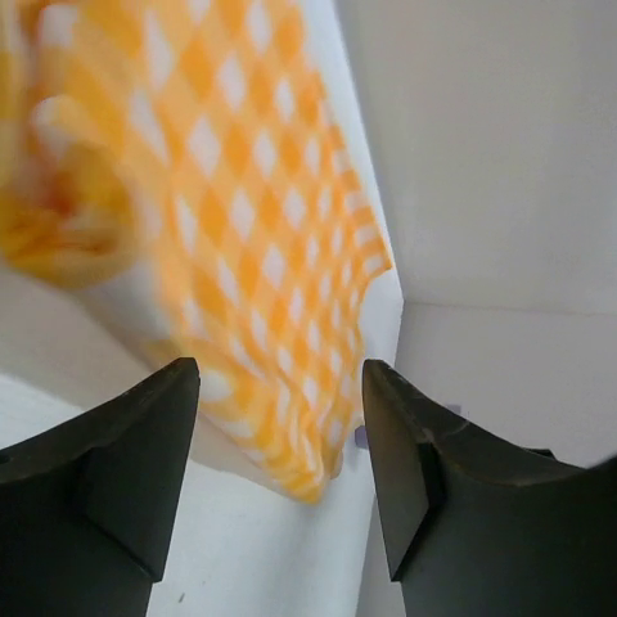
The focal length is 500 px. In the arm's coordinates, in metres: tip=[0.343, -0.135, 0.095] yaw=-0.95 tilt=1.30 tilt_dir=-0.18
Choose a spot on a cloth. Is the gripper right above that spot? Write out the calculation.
Cloth: at (170, 179)
Spot straight below the gripper: (49, 347)
Gap right in the image ≈ 0.059 m
Gap up in the image ≈ 0.065 m
Image right, in the arm's axes = (cos(yaw), sin(yaw)) = (cos(-0.95), sin(-0.95)) = (0.582, -0.813)
Image up, in the arm's axes = (-sin(yaw), cos(yaw)) = (0.813, 0.582)
Move = gap right × image right + gap up × image up = 0.059 × (0.582, -0.813) + 0.065 × (0.813, 0.582) = (0.087, -0.010) m
Target = tip + move = (0.343, -0.135) + (0.087, -0.010) = (0.430, -0.145) m
Distance to move = √(0.087² + (-0.010)²) = 0.088 m
Lined up (within 0.02 m)? 0.088 ≥ 0.02, so no
